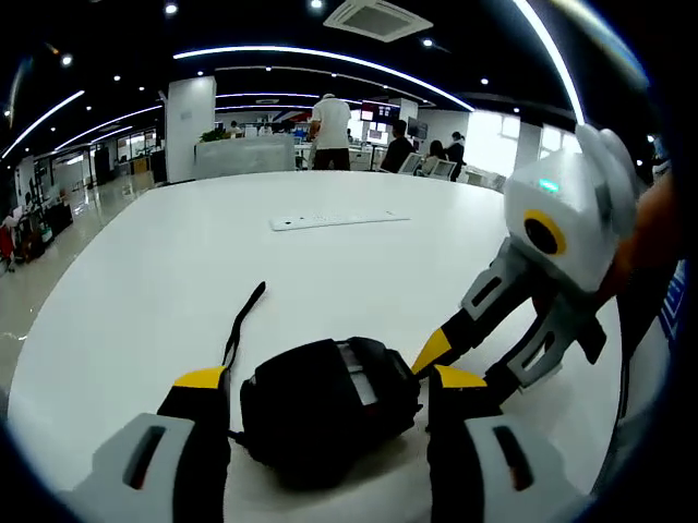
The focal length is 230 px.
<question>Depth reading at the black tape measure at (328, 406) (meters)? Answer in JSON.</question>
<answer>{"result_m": 0.064}</answer>
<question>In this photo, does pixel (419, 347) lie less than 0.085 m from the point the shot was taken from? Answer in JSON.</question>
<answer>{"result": false}</answer>
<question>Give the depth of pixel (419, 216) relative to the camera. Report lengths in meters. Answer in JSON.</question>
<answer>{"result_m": 0.518}</answer>
